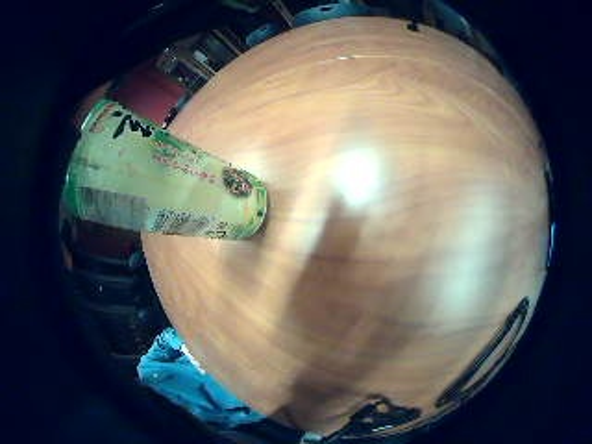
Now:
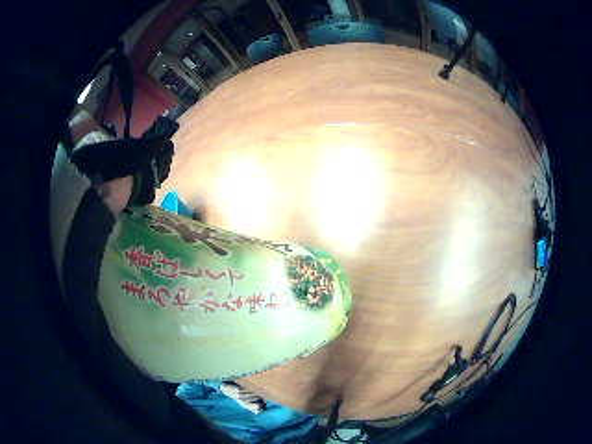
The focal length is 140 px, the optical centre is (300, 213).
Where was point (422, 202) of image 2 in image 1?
[312, 112]
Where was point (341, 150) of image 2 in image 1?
[253, 97]
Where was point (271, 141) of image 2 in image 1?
[218, 108]
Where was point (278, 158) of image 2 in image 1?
[216, 118]
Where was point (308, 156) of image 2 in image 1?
[231, 110]
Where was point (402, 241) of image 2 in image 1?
[272, 159]
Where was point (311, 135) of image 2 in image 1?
[240, 94]
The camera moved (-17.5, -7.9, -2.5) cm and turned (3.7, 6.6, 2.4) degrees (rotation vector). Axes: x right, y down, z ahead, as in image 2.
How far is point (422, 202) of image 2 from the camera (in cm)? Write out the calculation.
Match in image 1: (312, 112)
Lens distortion: too large to triangulate
Depth by eye ≈ 15.2 cm
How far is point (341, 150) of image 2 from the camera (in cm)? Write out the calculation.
Match in image 1: (253, 97)
Lens distortion: too large to triangulate
Depth by eye ≈ 20.9 cm
